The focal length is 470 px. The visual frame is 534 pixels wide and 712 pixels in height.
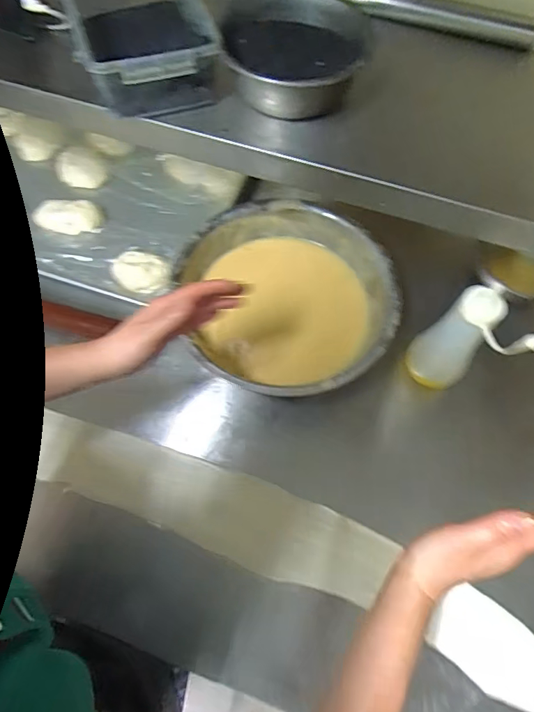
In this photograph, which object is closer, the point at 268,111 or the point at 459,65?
the point at 268,111

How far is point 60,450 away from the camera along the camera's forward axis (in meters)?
0.65

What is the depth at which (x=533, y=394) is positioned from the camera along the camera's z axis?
69.5cm

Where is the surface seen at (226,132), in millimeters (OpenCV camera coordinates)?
(-43, -242, 507)

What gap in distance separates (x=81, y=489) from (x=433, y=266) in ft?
2.11

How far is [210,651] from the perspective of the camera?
1.795 feet

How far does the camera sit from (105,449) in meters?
0.65

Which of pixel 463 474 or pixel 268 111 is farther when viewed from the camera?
pixel 463 474

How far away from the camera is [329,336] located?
2.319ft

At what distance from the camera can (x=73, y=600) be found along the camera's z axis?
0.56m

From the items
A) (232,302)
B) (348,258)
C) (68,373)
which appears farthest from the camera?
(348,258)

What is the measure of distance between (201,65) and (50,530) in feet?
1.90

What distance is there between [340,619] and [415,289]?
1.747ft

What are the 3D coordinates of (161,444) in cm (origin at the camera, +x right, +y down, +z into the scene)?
(-14.8, 12.4, 65.7)

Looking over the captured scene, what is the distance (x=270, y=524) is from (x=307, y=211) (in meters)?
0.47

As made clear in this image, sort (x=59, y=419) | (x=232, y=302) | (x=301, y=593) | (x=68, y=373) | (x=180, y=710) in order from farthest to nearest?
1. (x=180, y=710)
2. (x=59, y=419)
3. (x=301, y=593)
4. (x=232, y=302)
5. (x=68, y=373)

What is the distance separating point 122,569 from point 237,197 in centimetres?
60.8

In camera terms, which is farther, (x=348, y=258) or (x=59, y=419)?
(x=348, y=258)

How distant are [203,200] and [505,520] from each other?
69.7cm

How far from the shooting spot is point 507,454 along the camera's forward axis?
67.9cm

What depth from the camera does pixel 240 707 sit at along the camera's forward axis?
3.901ft

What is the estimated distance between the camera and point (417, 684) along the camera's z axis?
0.54m

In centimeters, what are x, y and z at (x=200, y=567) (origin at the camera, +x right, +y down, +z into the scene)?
(-8.3, 26.5, 58.6)
